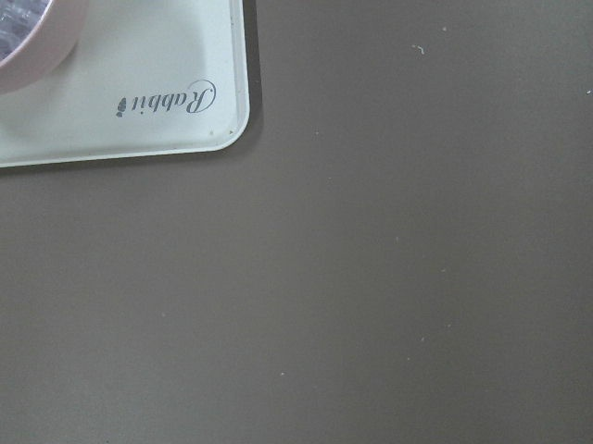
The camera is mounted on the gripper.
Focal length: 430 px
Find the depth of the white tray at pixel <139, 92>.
14.5 inches
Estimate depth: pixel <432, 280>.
14.4 inches
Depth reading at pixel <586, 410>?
14.2 inches
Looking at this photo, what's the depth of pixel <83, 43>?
14.6 inches
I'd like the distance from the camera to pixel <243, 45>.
14.4 inches
